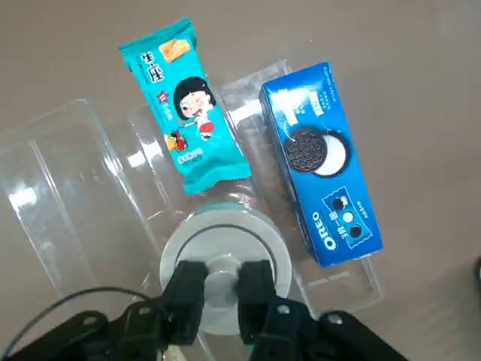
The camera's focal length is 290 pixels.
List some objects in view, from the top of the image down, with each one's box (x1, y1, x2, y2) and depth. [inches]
1. teal snack packet: [119, 19, 251, 195], 8.2 in
2. blue Oreo box: [260, 62, 383, 267], 10.0 in
3. clear plastic tray: [0, 62, 382, 360], 13.3 in

